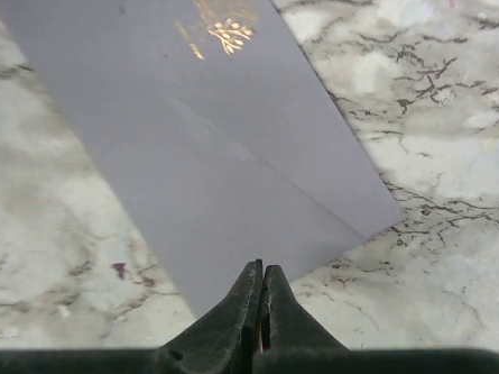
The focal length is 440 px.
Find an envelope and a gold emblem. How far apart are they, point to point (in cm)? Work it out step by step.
Envelope: at (162, 48), depth ≈ 19.2 cm
Gold emblem: at (224, 0), depth ≈ 18.1 cm
Difference across the image ≈ 3.3 cm
Depth difference = 19.2 - 18.1 = 1.1 cm
Total distance = √(difference across the image² + depth difference²) = √(3.3² + 1.1²) = 3.5 cm
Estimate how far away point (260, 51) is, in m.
0.183
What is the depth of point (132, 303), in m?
0.225
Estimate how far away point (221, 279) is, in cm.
21.0
